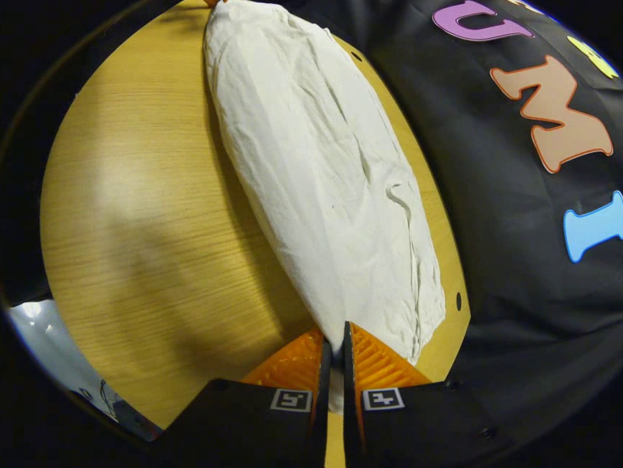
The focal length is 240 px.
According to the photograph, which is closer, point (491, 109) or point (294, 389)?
point (294, 389)

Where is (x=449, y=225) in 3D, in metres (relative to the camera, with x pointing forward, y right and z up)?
(0.605, 0.418, 0.027)

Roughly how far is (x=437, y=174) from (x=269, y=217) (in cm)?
66.6

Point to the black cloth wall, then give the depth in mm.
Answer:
(520, 267), 446 mm

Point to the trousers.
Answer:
(327, 174)

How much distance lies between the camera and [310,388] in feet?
0.241

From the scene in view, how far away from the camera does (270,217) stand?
136 mm

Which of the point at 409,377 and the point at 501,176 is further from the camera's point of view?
the point at 501,176

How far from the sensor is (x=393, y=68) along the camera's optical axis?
0.611 meters

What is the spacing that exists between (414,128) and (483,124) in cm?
24.1

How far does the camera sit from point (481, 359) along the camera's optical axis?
0.516 metres

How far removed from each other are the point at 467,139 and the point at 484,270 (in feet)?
1.502

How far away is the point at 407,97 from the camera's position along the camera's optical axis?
0.621 meters

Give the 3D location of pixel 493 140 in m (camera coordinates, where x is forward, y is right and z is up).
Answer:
(0.460, 0.523, 0.313)

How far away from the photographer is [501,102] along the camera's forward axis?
1.293 feet

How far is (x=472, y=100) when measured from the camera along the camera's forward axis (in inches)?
18.29

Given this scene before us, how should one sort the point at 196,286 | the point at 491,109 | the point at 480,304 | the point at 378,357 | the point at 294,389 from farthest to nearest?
the point at 480,304
the point at 491,109
the point at 196,286
the point at 378,357
the point at 294,389

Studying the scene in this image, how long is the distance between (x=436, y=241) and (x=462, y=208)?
0.233 metres

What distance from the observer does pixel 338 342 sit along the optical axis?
120 mm
